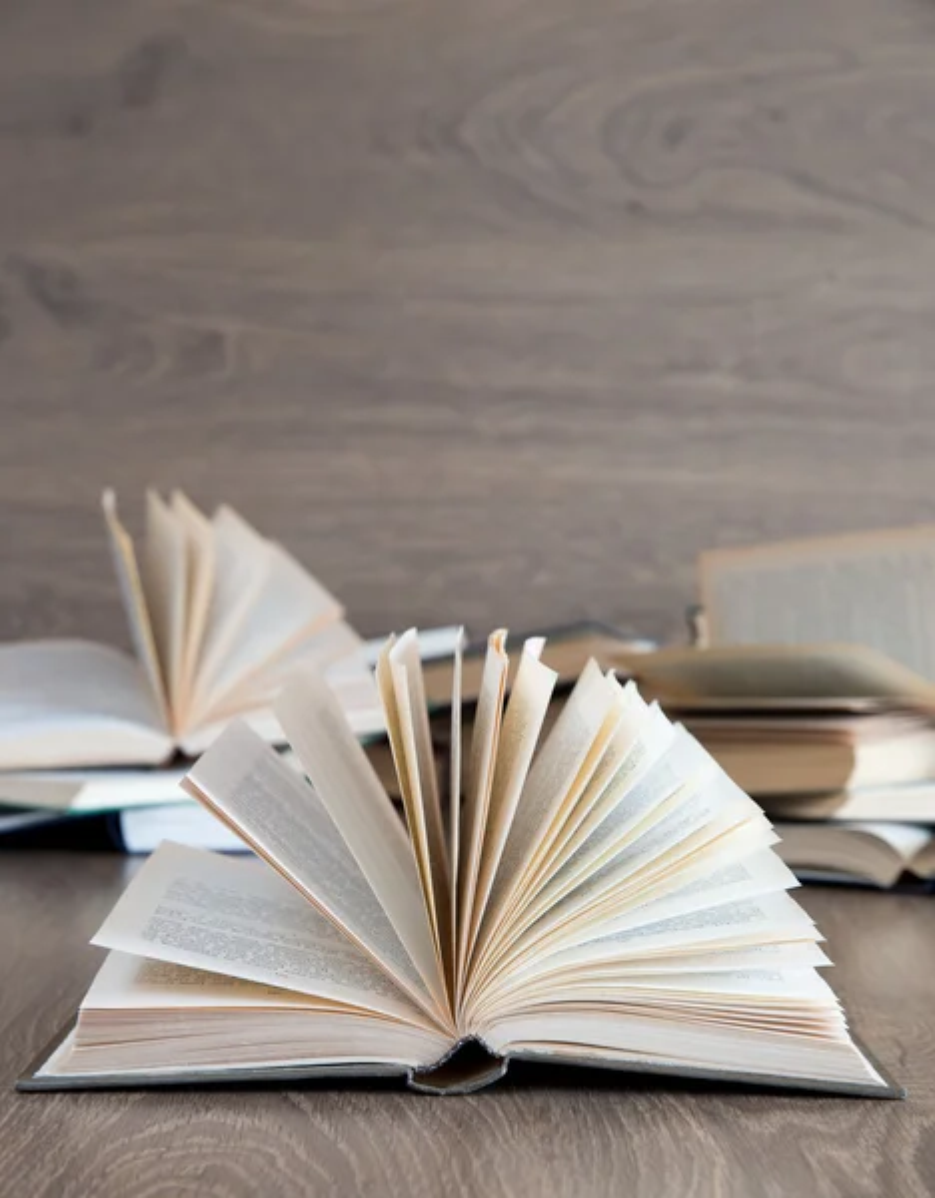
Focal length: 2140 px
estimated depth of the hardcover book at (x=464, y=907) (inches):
26
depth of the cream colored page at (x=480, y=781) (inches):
26
